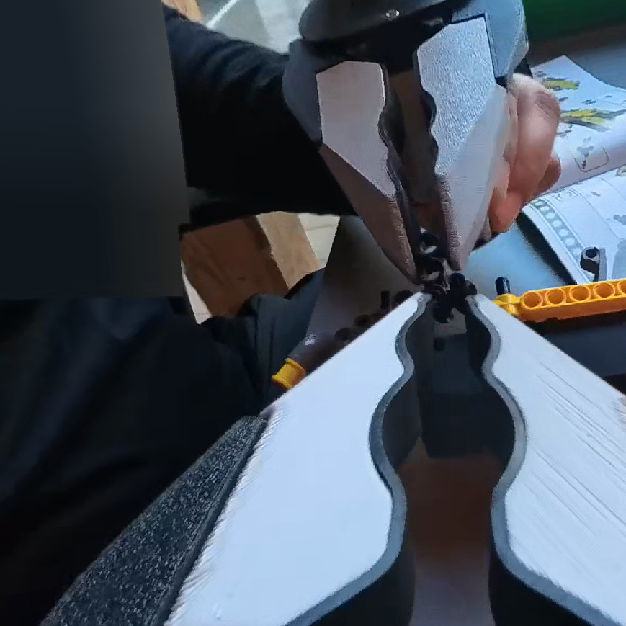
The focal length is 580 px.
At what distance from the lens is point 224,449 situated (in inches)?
3.65

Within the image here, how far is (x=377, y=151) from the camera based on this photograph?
0.18m

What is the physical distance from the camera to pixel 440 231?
6.40 inches

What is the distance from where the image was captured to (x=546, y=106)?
0.710 feet
